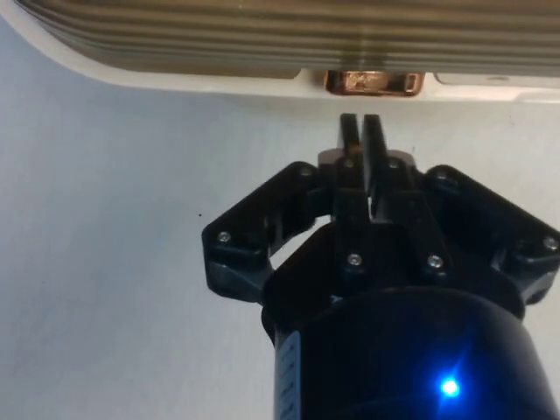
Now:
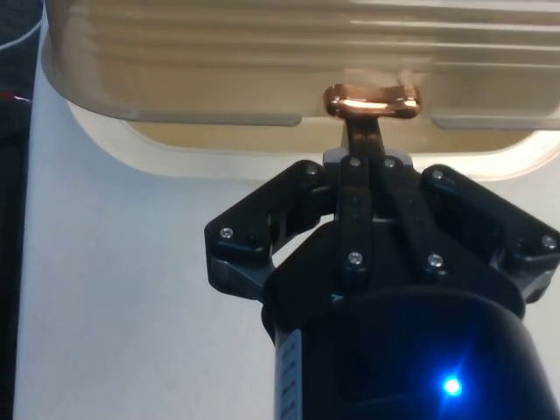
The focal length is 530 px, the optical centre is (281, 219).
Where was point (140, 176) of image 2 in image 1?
[103, 97]
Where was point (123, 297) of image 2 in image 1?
[89, 250]
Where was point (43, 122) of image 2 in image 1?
out of view
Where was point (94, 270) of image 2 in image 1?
[50, 217]
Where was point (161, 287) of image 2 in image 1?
[136, 239]
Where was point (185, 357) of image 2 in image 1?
[167, 321]
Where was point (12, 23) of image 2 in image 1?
out of view
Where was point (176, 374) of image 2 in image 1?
[157, 340]
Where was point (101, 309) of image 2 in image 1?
[62, 264]
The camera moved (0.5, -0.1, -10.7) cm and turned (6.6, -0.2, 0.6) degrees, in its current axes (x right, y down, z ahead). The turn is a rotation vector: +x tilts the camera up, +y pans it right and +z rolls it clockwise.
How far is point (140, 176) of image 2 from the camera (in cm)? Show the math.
Same point in image 1: (103, 97)
Lens distortion: small
With the camera's turn undone = (103, 97) rotated by (-6.6, 0.2, -0.6) degrees = (108, 162)
Shift in x = 108 − 140 = -32 px
Pixels from centre = 108 − 281 = -173 px
Depth = (focal length × move right − pixels from centre × move ahead) / shift = (530 × 0.5 − (-173) × (-10.7)) / (-32) = (265 − 1851.1) / (-32) = -1586.1 / (-32) = 49.6 cm
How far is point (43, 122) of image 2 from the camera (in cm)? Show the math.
Same point in image 1: out of view, so can't triangulate
Estimated depth ≈ 49.0 cm
